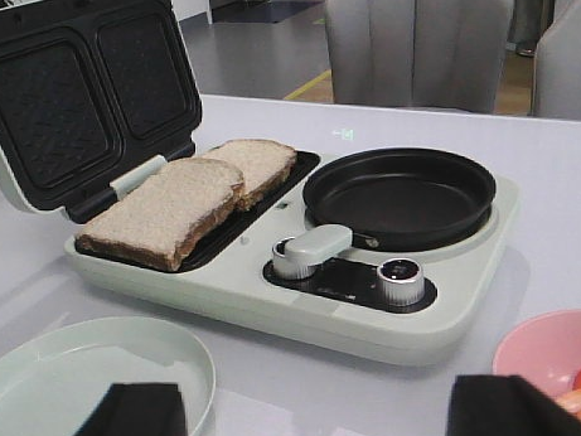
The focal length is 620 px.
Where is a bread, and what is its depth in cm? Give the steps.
Pixel: (155, 226)
Opposite edges: (116, 257), (236, 169)
Size in pixels = √((236 - 116)² + (257 - 169)²) = 149 px
Real size ≈ 13.3 cm
Depth = focal length × real size / size in pixels = 620 × 13.3 / 149 = 55.3 cm
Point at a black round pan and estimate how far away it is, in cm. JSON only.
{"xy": [403, 200], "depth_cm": 55.9}
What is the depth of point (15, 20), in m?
0.514
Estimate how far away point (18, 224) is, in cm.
71.2
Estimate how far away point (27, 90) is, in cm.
52.6
